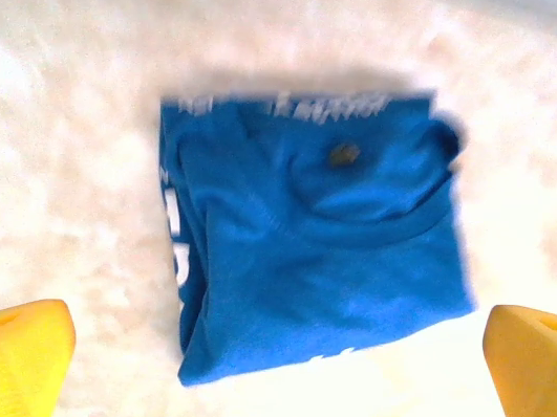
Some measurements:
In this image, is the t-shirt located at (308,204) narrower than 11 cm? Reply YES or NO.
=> NO.
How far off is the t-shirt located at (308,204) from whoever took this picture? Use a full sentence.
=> Relative to the camera, the t-shirt located at (308,204) sits at a depth of 24.5 cm.
